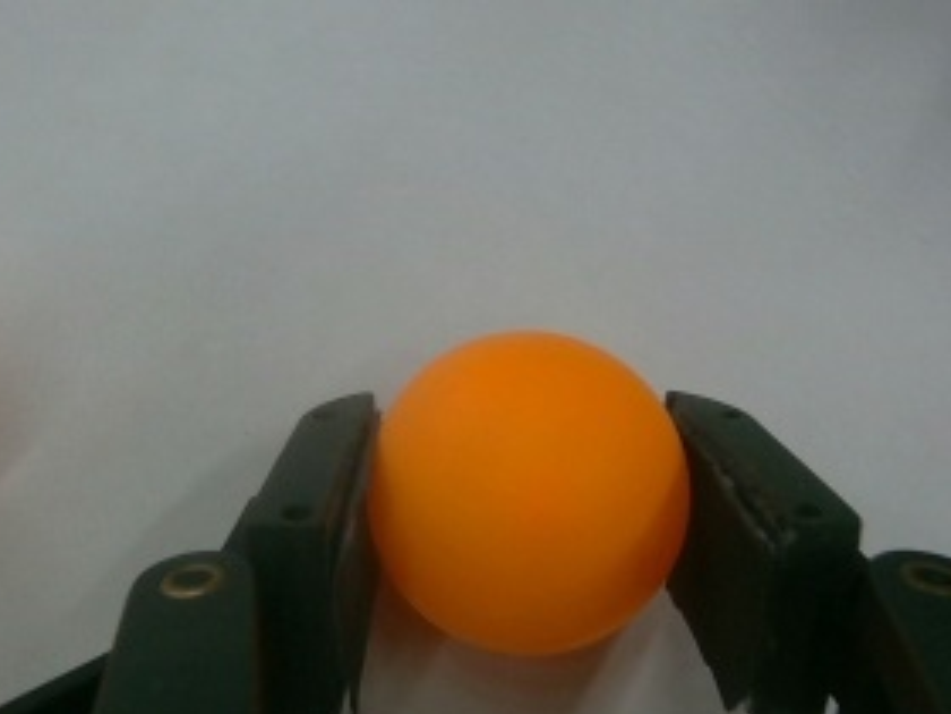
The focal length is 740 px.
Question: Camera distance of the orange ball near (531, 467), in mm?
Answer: Roughly 69 mm

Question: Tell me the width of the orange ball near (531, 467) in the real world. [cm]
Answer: Roughly 3.4 cm

